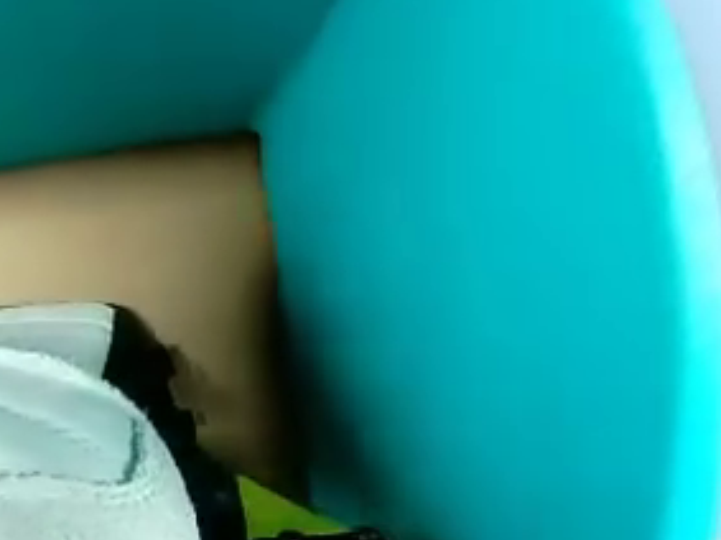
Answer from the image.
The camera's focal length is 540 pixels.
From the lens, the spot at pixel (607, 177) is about 0.043 metres away.
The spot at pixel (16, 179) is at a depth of 0.134 metres.
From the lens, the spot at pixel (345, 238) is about 0.106 metres away.
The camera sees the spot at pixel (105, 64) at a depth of 0.087 metres.
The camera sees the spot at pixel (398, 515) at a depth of 0.097 metres.
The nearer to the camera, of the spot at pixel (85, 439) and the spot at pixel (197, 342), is the spot at pixel (85, 439).
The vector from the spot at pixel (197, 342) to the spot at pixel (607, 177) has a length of 0.132 metres.
